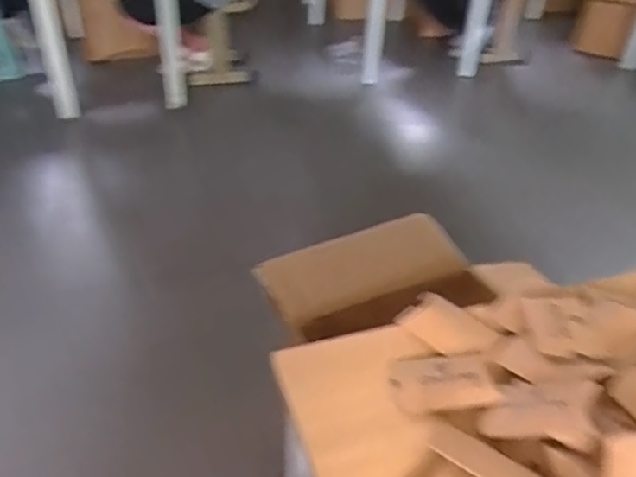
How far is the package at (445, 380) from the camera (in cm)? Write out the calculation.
Edge pixels: (390, 389), (493, 378)
Actual size ≈ 8.8 cm
Size in the image = √((493 − 390)² + (389 − 378)²) = 104 px
Focal length ≈ 580 px
Distance from the camera = focal length × actual size ÷ size in the image = 580 × 8.8 ÷ 104 = 49.1 cm
